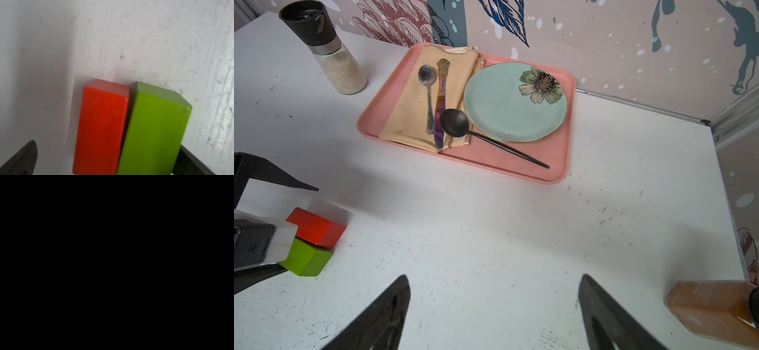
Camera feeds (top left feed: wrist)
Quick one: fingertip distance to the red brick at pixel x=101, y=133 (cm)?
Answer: Around 1.5 cm
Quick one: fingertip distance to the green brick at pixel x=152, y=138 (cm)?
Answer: Around 3.6 cm
